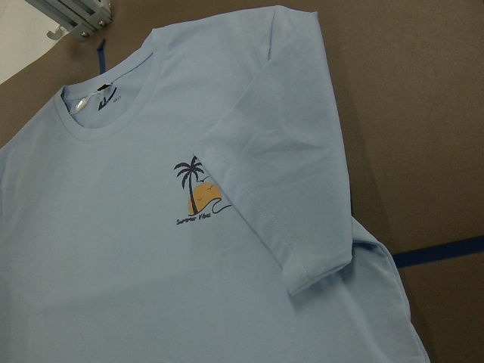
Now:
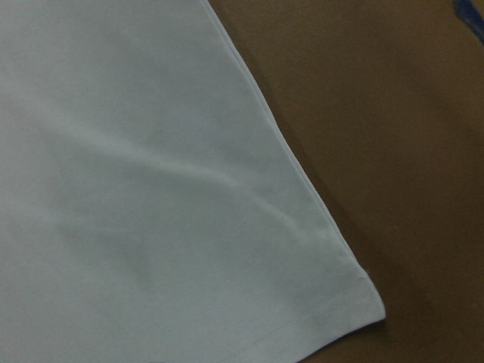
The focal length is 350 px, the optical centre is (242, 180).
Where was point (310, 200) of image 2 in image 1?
out of view
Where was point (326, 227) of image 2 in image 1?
out of view
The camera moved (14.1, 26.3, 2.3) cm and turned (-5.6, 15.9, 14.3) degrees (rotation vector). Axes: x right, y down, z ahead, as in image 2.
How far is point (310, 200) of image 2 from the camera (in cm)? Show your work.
In image 1: out of view, so can't triangulate
Depth by eye ≈ 20.1 cm
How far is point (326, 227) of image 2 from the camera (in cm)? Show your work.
In image 1: out of view, so can't triangulate
Depth by eye ≈ 19.8 cm
